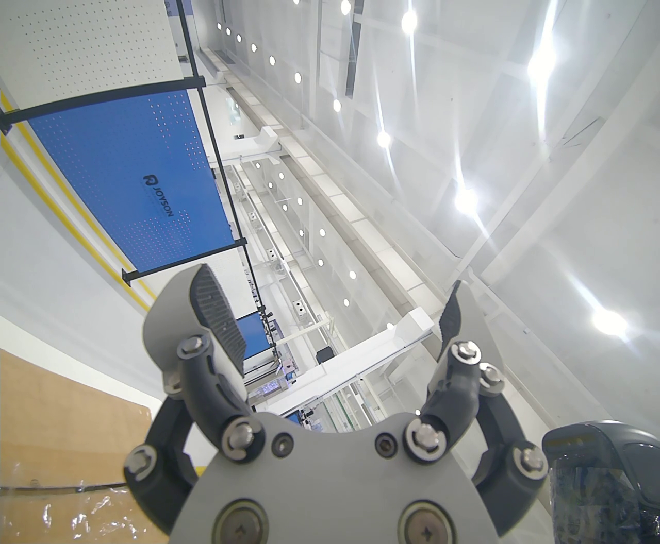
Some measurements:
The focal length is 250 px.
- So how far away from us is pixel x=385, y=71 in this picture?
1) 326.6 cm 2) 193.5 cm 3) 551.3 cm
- 3) 551.3 cm
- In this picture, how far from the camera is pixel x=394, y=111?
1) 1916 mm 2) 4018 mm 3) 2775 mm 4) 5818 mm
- 4) 5818 mm
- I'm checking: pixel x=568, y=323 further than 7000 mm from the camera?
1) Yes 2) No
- 2) No
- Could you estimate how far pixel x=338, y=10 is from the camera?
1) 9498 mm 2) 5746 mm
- 2) 5746 mm
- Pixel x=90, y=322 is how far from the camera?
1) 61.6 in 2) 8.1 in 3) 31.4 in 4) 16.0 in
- 1) 61.6 in
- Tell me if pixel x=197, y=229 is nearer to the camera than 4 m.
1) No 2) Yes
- 2) Yes
